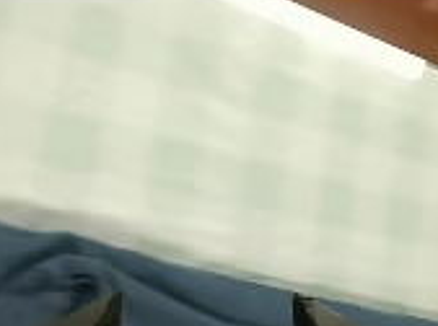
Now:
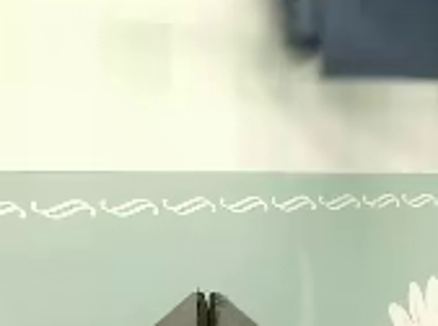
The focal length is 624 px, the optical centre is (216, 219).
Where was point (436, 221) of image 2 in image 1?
out of view
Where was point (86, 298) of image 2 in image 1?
out of view
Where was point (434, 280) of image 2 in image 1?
out of view
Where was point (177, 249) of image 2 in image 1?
out of view
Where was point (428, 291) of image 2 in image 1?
out of view
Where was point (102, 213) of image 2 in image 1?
out of view
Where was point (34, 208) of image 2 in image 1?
out of view
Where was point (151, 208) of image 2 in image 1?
out of view
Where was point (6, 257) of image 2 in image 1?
out of view
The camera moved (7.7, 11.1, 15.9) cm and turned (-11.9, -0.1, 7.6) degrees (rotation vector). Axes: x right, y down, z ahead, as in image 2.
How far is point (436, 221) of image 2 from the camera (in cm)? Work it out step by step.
Match in image 1: out of view, so can't triangulate
Depth by eye: about 42.7 cm
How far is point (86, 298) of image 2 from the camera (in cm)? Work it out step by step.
Match in image 1: out of view, so can't triangulate
Depth by eye: about 31.5 cm
